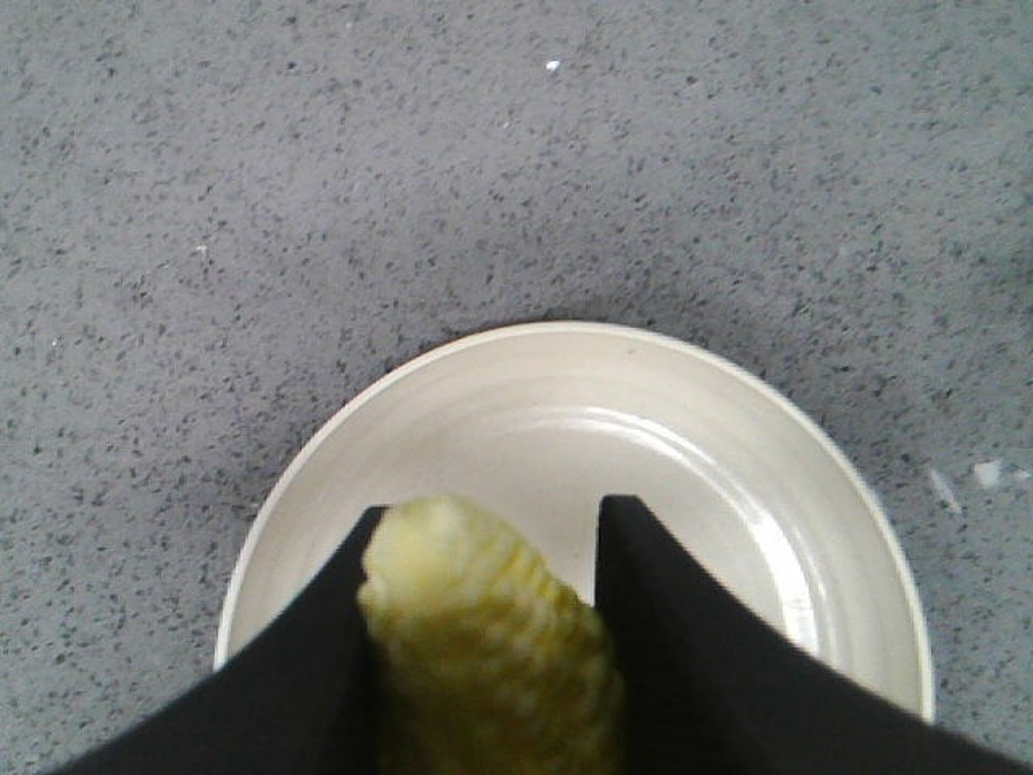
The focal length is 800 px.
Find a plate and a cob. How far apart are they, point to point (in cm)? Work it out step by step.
Plate: at (694, 438), depth ≈ 24.6 cm
Cob: at (486, 632), depth ≈ 8.8 cm
Difference in the image plane ≈ 6.1 cm
Depth difference = 24.6 − 8.8 = 15.8 cm
Distance = √(difference in the image plane² + depth difference²) = √(6.1² + 15.8²) = 16.9 cm
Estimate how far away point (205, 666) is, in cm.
24.8
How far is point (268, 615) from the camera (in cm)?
23.1
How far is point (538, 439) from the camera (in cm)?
25.0
